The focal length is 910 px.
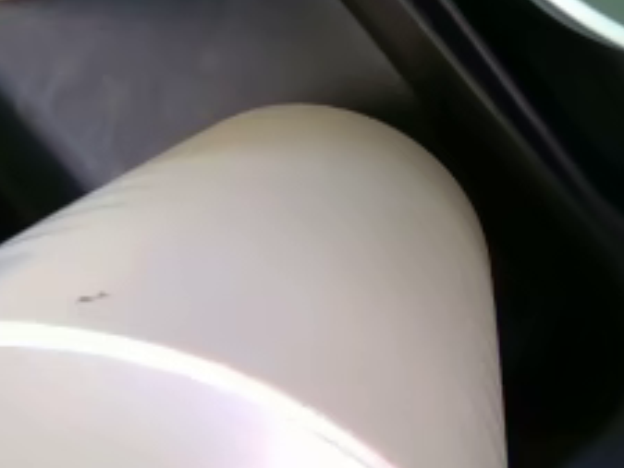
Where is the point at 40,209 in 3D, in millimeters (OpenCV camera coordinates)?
(-47, -4, 176)

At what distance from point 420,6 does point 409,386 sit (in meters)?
0.093

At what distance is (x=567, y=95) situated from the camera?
15.7cm

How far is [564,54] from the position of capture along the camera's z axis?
15.5 centimetres

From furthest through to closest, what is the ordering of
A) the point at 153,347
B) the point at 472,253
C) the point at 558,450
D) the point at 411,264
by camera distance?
the point at 558,450 > the point at 472,253 > the point at 411,264 > the point at 153,347

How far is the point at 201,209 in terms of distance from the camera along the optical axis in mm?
99

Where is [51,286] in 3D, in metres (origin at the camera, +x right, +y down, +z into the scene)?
(-0.021, 0.004, 0.080)

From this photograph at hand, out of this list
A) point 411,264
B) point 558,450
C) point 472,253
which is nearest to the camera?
point 411,264

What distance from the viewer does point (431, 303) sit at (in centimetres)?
10.5

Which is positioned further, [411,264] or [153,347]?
[411,264]

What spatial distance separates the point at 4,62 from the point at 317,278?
0.336ft

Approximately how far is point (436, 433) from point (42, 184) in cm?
11.3

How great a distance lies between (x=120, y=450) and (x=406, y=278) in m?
0.053

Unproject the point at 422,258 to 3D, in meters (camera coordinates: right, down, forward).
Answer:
(0.014, 0.003, 0.114)

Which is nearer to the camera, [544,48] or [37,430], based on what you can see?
[37,430]

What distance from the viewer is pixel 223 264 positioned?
3.44 inches

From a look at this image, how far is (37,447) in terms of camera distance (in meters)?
0.125

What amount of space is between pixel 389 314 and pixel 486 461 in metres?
0.018

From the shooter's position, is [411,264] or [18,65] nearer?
[411,264]

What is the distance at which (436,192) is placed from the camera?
0.466 feet

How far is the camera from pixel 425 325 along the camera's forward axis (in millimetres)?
98

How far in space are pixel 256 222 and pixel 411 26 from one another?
7.4cm

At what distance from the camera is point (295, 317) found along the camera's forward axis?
0.082m
